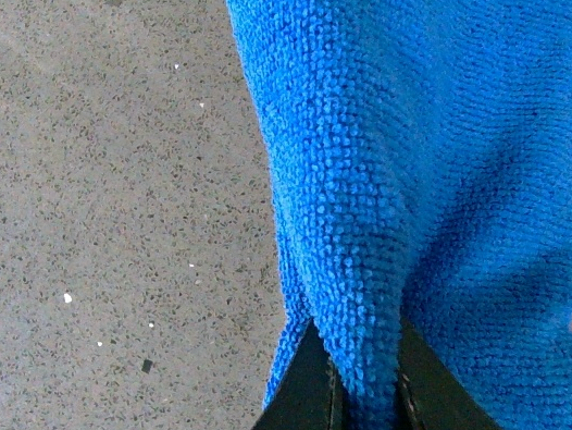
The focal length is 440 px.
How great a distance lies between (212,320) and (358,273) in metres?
0.194

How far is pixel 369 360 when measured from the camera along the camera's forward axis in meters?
0.068

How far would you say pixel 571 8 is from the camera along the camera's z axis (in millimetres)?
146

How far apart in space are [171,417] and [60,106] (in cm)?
21.6

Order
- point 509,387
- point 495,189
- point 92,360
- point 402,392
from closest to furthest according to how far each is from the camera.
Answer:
point 402,392
point 509,387
point 495,189
point 92,360

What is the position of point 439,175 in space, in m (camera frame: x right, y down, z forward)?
(0.041, -0.010, 0.114)

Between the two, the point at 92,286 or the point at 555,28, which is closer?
the point at 555,28

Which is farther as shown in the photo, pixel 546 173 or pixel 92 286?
pixel 92 286

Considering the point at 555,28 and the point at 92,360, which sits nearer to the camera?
the point at 555,28

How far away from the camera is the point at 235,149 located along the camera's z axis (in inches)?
10.52

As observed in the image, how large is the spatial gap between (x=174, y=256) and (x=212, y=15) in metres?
0.160

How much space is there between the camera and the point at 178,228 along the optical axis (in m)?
0.265

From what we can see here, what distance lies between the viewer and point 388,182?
7.2 cm

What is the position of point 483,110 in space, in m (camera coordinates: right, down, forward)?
(0.059, -0.031, 0.125)

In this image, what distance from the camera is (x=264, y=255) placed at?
9.82 inches

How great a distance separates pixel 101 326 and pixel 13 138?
14.8 centimetres

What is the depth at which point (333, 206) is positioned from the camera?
0.072 meters

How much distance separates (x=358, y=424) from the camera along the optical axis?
0.221 ft

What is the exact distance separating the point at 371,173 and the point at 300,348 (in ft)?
0.104

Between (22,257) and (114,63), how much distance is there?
0.462ft

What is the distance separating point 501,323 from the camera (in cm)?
10.2

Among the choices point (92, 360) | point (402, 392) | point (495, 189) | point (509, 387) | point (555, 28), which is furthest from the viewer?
point (92, 360)

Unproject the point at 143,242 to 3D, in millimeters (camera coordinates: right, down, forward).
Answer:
(-86, 16, 268)
